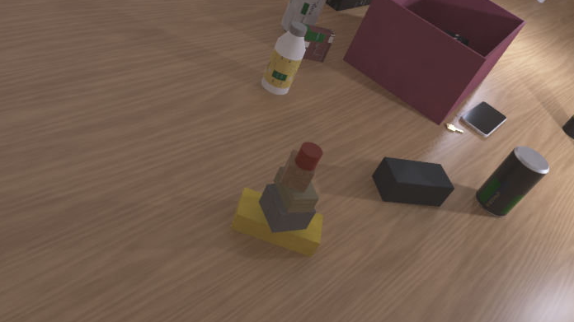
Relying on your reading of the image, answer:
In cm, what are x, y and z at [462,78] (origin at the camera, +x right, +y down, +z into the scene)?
(35.1, -16.5, 102.9)

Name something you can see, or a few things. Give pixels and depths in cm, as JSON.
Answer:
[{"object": "can", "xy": [511, 180], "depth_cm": 87.3}, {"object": "bottle", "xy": [285, 59], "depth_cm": 91.3}, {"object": "phone", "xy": [483, 119], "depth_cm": 117.4}]

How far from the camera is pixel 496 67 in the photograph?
4.793 ft

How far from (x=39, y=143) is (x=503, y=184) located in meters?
0.740

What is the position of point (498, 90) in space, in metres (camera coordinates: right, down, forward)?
(0.554, -0.185, 1.346)

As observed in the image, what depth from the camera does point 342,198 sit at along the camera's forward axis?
813 millimetres

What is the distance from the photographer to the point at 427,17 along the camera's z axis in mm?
1394

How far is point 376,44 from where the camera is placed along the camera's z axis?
3.614 ft

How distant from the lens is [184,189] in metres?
0.707

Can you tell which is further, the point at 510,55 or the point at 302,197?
the point at 510,55

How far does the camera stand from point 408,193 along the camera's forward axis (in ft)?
2.758

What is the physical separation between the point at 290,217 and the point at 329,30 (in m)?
0.562

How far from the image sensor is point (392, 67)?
1102 mm

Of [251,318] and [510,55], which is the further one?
[510,55]

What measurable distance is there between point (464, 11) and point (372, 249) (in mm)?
850

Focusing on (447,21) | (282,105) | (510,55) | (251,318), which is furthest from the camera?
(510,55)

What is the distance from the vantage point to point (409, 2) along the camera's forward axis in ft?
4.231

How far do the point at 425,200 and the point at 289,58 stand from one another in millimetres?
342
